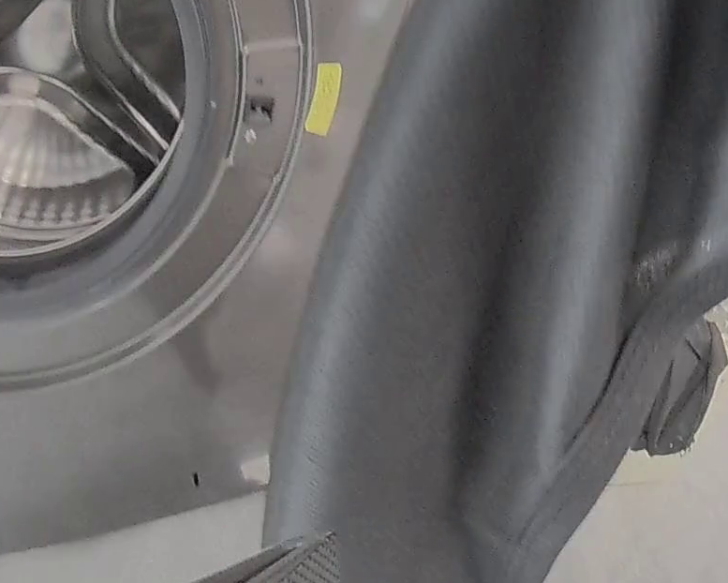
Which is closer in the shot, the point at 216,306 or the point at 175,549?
the point at 216,306

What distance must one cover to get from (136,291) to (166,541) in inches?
12.22

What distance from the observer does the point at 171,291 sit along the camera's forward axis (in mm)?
423

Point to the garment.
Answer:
(559, 189)

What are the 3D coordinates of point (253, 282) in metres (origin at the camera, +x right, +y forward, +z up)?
(-0.097, 0.446, 0.008)

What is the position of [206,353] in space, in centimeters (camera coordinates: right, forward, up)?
(-14.5, 46.3, -5.5)

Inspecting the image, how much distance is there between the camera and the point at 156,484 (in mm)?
516

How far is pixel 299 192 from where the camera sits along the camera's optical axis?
41.7 cm

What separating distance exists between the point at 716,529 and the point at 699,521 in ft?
0.11

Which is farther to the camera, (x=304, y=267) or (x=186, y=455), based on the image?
(x=186, y=455)

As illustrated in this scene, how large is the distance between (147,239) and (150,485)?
273mm

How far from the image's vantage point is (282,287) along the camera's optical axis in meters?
0.46

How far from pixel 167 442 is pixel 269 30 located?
0.39 metres

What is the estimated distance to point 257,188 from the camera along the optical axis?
0.40 metres

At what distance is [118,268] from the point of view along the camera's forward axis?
39.4 cm

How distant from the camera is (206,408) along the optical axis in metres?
0.50

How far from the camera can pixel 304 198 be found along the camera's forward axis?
1.382 ft
